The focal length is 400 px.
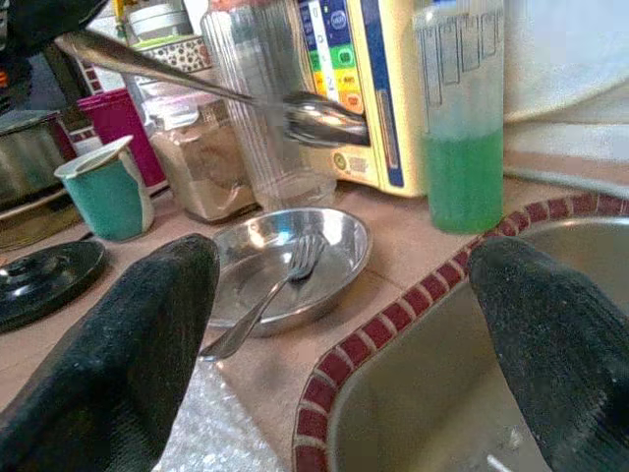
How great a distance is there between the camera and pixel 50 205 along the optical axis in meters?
0.563

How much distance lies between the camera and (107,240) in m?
0.481

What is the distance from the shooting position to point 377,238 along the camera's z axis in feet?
1.159

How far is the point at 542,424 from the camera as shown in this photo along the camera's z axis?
73 mm

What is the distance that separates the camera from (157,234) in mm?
476

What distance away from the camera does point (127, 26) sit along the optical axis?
70.2 cm

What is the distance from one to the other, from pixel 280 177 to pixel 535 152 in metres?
0.279

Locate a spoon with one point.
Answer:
(226, 92)

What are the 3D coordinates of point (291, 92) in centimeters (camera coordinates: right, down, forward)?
(-2.1, -13.6, 38.0)

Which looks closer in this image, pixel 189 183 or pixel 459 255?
pixel 459 255

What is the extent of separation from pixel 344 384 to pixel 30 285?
13.25 inches

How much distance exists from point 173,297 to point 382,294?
23.1 cm

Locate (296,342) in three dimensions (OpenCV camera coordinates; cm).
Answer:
(-1.1, 7.4, 26.5)

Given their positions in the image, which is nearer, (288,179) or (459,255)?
(459,255)

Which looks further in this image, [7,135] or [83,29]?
[7,135]

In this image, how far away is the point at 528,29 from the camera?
38.5 centimetres

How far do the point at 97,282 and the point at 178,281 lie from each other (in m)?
0.382

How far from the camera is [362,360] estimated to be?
24.7 centimetres
